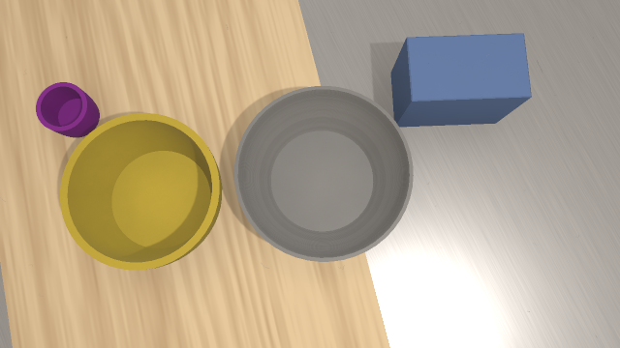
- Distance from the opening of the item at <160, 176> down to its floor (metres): 0.049
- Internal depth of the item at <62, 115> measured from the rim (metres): 0.024
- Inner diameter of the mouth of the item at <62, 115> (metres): 0.031
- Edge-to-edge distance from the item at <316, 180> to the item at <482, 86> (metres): 0.011
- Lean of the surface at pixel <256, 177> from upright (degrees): 32
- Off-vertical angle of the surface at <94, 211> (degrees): 14
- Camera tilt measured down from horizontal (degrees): 80
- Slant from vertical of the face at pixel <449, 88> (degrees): 90
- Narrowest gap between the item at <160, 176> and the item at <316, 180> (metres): 0.009
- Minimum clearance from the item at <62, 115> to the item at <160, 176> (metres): 0.029
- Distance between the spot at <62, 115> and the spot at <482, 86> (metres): 0.313
